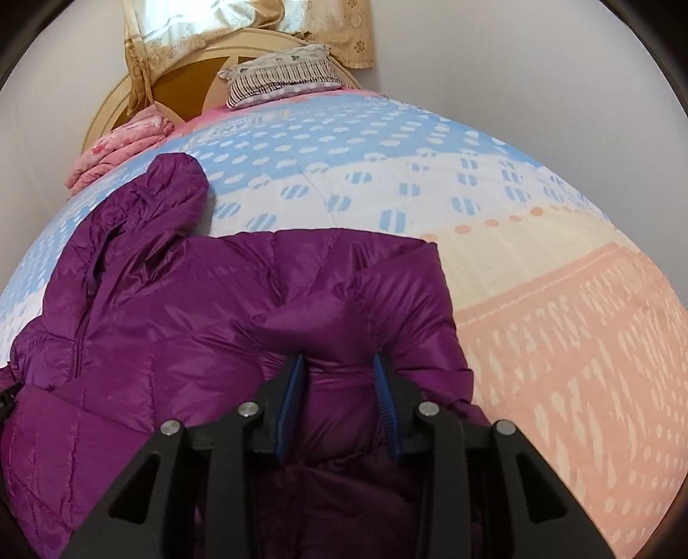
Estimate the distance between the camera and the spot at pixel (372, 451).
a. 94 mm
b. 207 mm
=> a
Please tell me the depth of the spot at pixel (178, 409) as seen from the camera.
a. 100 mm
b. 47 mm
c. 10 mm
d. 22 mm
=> a
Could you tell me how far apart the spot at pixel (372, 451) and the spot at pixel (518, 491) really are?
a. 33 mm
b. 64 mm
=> b
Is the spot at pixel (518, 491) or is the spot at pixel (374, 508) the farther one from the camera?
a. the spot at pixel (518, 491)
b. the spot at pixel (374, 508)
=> b
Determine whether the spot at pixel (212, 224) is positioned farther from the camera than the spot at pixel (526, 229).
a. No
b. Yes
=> b
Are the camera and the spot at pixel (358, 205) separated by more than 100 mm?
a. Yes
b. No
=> a
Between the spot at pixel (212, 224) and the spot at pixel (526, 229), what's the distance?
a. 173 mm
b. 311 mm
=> b
